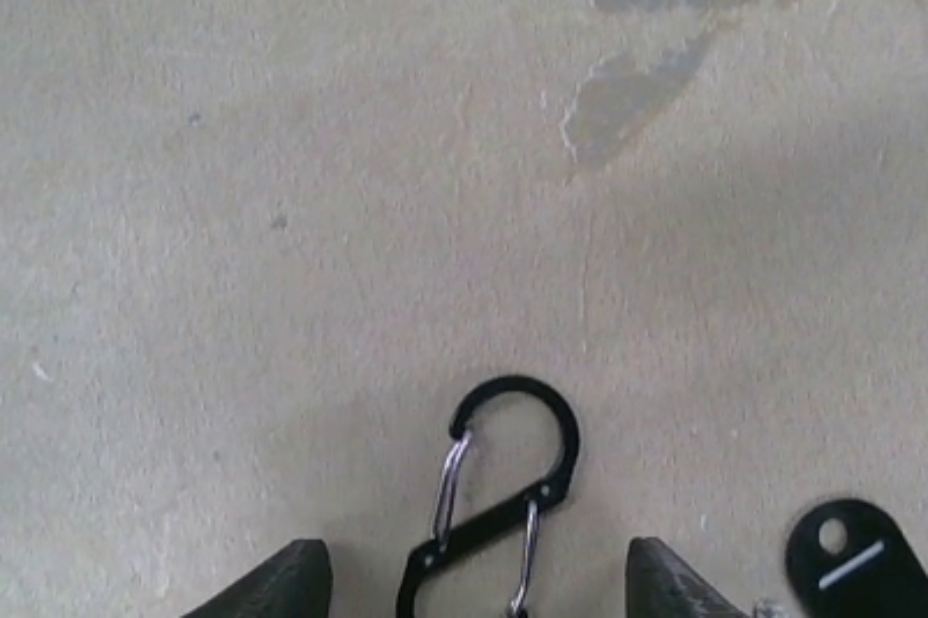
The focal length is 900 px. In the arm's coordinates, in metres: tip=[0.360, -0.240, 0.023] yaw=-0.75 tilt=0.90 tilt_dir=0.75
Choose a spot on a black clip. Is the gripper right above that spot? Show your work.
Black clip: pixel (487, 524)
Going straight down, the gripper lands at: (473, 555)
Error right in the image ≈ 0.002 m
Error up in the image ≈ 0.006 m
Image right, in the arm's axes = (cos(yaw), sin(yaw)) = (cos(-0.75), sin(-0.75)) = (0.732, -0.682)
Image up, in the arm's axes = (-sin(yaw), cos(yaw)) = (0.682, 0.732)
Move = error right × image right + error up × image up = 0.002 × (0.732, -0.682) + 0.006 × (0.682, 0.732) = (0.006, 0.003) m
Goal = tip + move = (0.360, -0.240) + (0.006, 0.003) = (0.366, -0.237) m
Distance to move = √(0.006² + 0.003²) = 0.007 m
Lined up (within 0.02 m)? 0.007 < 0.02, so yes
